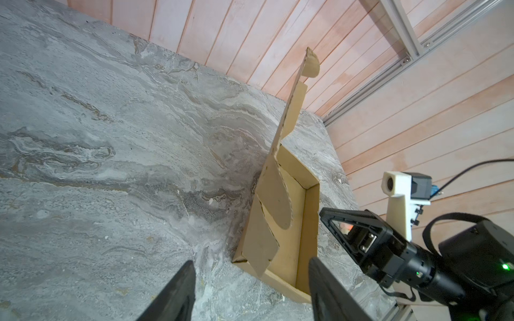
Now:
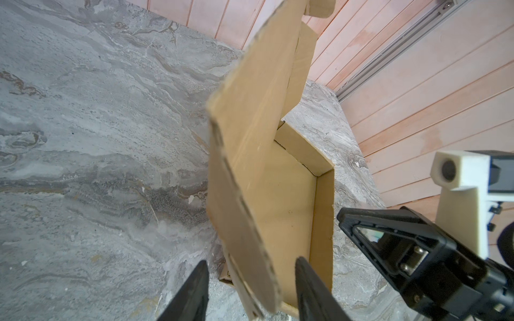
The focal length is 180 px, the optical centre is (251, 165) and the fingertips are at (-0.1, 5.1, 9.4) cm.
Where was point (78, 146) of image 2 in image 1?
[135, 158]
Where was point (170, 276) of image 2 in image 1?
[198, 256]
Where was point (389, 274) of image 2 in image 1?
[353, 252]
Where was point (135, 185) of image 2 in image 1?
[173, 188]
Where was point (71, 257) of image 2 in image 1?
[134, 236]
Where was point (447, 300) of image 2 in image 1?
[385, 265]
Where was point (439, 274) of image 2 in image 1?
[383, 250]
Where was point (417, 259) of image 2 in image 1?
[370, 242]
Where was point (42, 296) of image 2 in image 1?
[118, 261]
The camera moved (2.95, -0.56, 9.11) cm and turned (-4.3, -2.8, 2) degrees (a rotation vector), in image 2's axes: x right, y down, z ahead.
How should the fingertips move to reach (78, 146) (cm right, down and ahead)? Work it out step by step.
Match in image 1: (135, 158)
Lens distortion: small
Without the rotation = (135, 158) rotated by (4.3, 2.8, -2) degrees = (146, 149)
Shift in x = 146 − 78 = 68 px
Pixels from centre = 146 − 251 = -105 px
Depth = (focal length × move right − pixels from centre × move ahead) / shift = (180 × 2.95 − (-105) × 9.11) / 68 = (531 − (-956.55)) / 68 = 1487.55 / 68 = 21.9 cm
Right of the camera ≈ -21.1 cm
Down from the camera ≈ -2.1 cm
Offset = (right, down, depth) − fingertips = (-21.1, -2.1, 21.9) − (-0.1, 5.1, 9.4) = (-21.0, -7.2, 12.5) cm
Would closing now pinch that exact spot? no
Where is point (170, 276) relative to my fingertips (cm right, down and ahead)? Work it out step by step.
Match in image 1: (198, 256)
Lens distortion: small
Without the rotation = (198, 256) rotated by (4.3, 2.8, -2) degrees = (212, 240)
Shift in x = 212 − 170 = 42 px
Pixels from centre = 212 − 251 = -39 px
Depth = (focal length × move right − pixels from centre × move ahead) / shift = (180 × 2.95 − (-39) × 9.11) / 42 = (531 − (-355.29)) / 42 = 886.29 / 42 = 21.1 cm
Right of the camera ≈ -9.5 cm
Down from the camera ≈ 12.2 cm
Offset = (right, down, depth) − fingertips = (-9.5, 12.2, 21.1) − (-0.1, 5.1, 9.4) = (-9.4, 7.1, 11.7) cm
Would closing now pinch that exact spot? no
